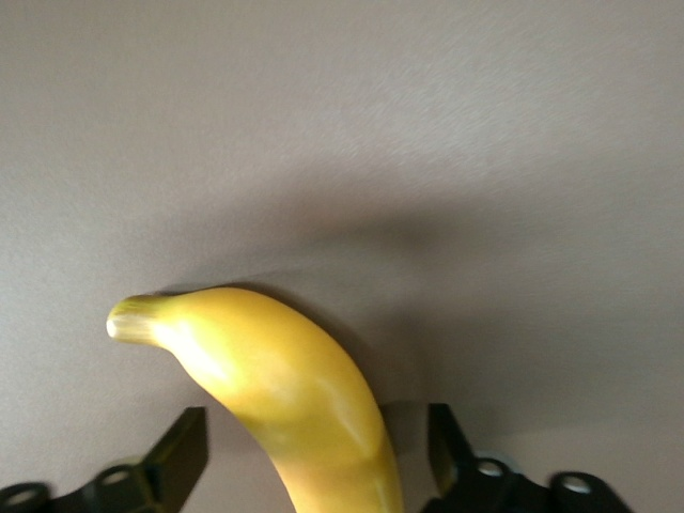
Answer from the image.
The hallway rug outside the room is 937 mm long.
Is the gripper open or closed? The gripper is open.
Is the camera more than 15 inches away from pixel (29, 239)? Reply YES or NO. NO.
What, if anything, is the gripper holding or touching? Nothing that can be seen
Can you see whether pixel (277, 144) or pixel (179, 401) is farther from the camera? Pixel (179, 401).
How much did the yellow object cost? The photo can't tell us what it cost.
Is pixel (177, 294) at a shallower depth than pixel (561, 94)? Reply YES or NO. NO.
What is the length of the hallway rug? 937 mm
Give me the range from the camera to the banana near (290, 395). Roughly 5.0 inches.
